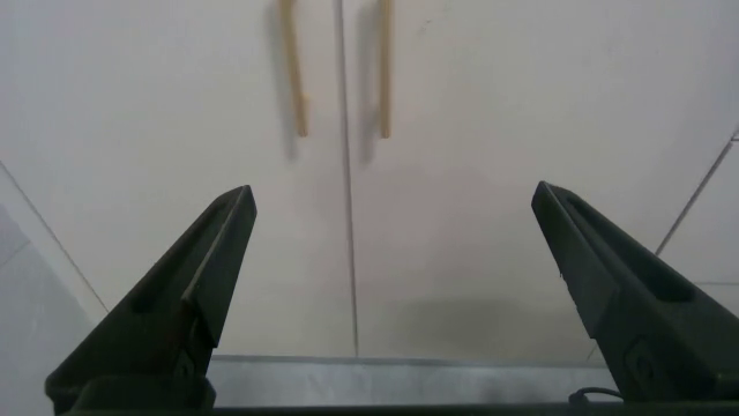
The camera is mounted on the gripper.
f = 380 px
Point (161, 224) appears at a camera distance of 48.2 cm.
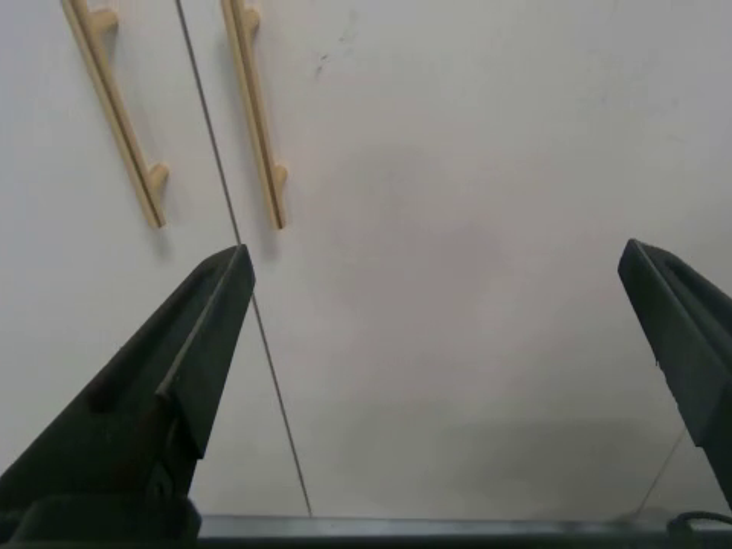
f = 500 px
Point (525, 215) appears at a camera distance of 33.0 cm.
